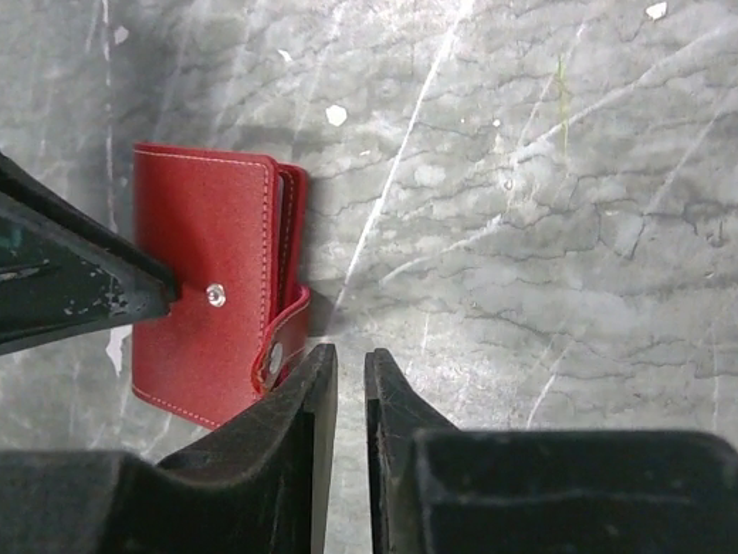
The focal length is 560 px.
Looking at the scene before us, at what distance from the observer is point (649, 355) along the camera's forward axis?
0.503 feet

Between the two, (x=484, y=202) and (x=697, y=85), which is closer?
(x=697, y=85)

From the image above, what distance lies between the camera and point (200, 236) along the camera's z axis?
0.20 metres

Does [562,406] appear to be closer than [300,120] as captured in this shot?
Yes

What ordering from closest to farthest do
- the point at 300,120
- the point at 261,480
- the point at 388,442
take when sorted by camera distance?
the point at 261,480, the point at 388,442, the point at 300,120

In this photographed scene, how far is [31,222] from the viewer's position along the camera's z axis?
0.572ft

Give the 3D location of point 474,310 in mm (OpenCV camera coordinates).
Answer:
(33, 11, 176)

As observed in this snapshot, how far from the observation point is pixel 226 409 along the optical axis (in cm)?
21.1

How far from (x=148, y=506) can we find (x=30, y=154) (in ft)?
0.95

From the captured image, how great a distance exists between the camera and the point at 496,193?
6.61 inches

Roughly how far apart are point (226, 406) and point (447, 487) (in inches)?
7.56

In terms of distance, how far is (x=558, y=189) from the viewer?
6.26 inches

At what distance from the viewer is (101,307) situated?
188 mm

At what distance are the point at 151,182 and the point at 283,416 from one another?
0.14m

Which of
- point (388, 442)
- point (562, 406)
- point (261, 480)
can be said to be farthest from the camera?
point (562, 406)

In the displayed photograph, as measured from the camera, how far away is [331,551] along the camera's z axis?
0.718 ft

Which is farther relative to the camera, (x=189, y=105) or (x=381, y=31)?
(x=189, y=105)

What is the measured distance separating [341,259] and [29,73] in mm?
190

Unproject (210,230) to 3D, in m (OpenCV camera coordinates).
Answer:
(-0.056, -0.016, 0.199)

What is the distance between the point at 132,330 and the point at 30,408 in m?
0.13

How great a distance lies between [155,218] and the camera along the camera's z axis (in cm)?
21.0

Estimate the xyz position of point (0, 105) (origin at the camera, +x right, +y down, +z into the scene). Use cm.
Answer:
(-18.6, -8.6, 28.1)

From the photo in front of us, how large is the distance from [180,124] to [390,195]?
3.85 inches
